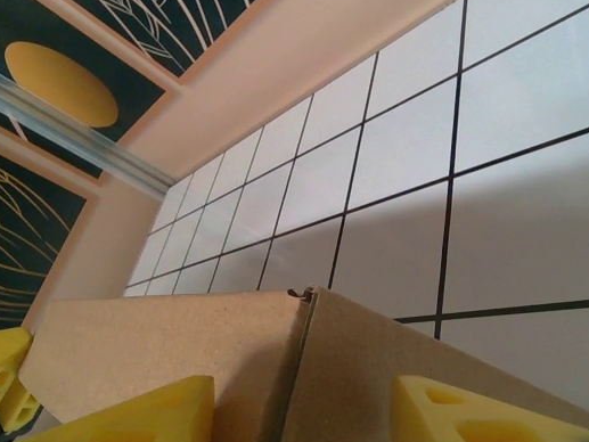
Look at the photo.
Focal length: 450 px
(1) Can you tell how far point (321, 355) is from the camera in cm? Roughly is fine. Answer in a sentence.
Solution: Point (321, 355) lies at roughly 9 cm from the camera.
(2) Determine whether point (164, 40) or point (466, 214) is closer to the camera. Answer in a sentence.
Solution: Looking at point (164, 40) and point (466, 214), what sits nearer the lens is point (466, 214).
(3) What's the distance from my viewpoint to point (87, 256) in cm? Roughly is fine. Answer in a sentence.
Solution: The range from the camera to point (87, 256) is 78 cm.
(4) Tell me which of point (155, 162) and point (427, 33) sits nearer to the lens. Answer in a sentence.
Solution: Comparing how far point (155, 162) and point (427, 33) are from the camera, the nearer is point (427, 33).
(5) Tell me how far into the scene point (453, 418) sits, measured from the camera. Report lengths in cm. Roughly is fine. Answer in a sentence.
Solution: Point (453, 418) is at a depth of 7 cm.
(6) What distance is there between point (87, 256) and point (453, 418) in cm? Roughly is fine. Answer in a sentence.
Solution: A straight line from point (87, 256) to point (453, 418) would be 81 cm long.
